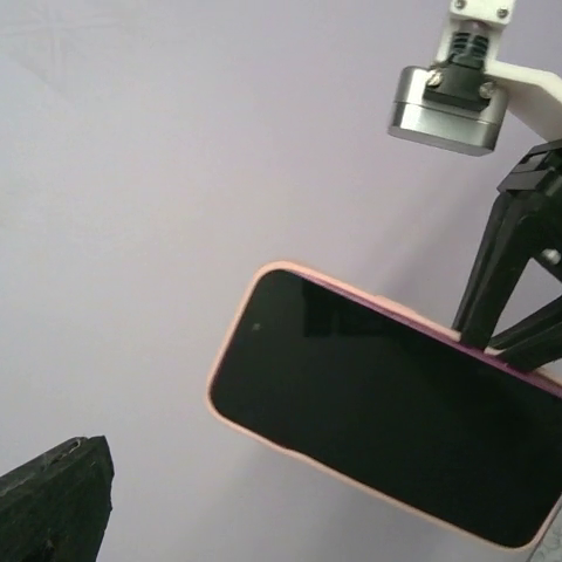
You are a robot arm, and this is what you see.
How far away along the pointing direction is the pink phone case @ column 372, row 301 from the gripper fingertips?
11 cm
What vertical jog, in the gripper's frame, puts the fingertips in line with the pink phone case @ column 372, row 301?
down 2 cm
